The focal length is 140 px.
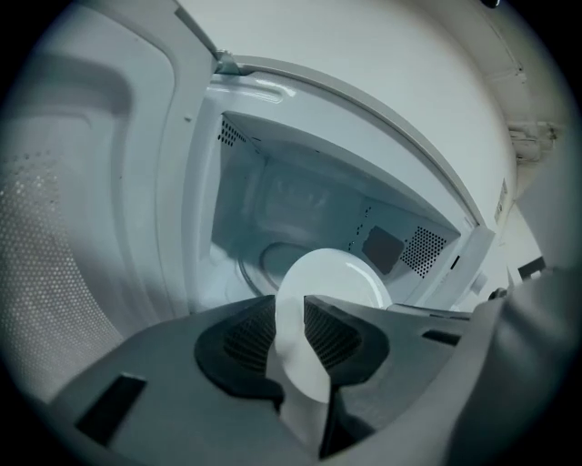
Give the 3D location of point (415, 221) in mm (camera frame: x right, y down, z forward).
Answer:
(215, -15, 187)

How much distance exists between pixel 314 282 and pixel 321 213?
10.46 inches

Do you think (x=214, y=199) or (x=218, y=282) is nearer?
(x=214, y=199)

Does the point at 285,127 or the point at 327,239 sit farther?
the point at 327,239

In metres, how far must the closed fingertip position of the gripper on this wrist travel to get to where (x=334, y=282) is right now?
0.046

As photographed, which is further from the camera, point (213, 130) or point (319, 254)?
point (319, 254)

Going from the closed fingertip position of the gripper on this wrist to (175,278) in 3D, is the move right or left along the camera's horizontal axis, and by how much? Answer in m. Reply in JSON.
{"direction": "left", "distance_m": 0.097}

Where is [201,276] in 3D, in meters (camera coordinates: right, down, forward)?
(-0.088, 0.046, 0.119)

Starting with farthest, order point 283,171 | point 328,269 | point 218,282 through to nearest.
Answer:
point 283,171 > point 218,282 > point 328,269

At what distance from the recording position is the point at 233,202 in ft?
0.755

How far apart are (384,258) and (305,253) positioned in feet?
0.550

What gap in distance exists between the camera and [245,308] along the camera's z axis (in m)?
0.075

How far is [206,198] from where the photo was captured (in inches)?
3.65

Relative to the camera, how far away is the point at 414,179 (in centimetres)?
8.1

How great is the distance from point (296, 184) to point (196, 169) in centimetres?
28.4

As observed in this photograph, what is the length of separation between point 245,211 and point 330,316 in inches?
11.06

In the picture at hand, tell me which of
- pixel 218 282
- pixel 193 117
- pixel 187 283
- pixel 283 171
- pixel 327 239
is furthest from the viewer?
pixel 327 239

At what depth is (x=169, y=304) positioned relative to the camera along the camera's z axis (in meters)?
0.084

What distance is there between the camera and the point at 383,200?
27.3cm

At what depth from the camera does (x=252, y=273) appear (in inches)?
7.82

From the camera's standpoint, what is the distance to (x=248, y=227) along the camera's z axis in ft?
1.051

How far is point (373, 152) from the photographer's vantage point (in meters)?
0.074

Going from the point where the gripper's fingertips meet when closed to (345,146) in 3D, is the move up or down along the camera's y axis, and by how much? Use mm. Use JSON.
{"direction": "up", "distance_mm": 105}

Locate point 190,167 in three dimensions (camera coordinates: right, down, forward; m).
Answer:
(-0.060, -0.038, 0.069)

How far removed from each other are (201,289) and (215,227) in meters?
0.085

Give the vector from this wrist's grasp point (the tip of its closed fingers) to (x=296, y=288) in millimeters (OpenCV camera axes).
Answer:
(-2, -1, 7)

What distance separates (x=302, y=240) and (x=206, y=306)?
0.285m
